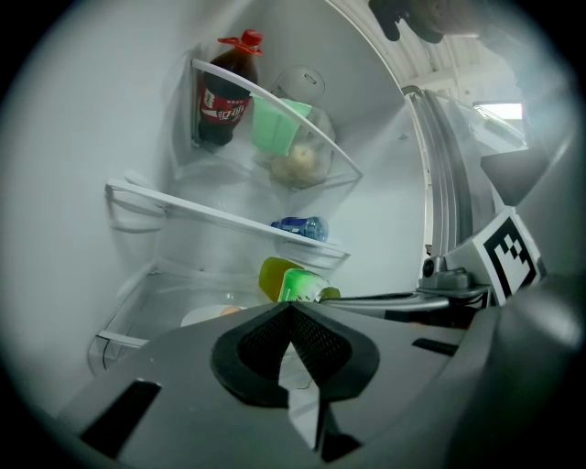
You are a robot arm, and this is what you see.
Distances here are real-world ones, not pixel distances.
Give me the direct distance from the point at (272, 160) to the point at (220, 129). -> 7 inches
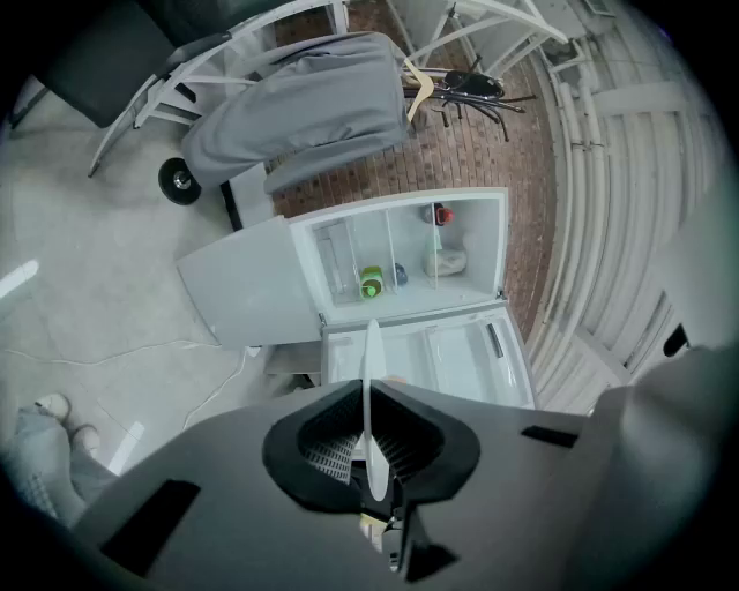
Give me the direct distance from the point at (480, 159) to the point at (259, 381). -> 83 inches
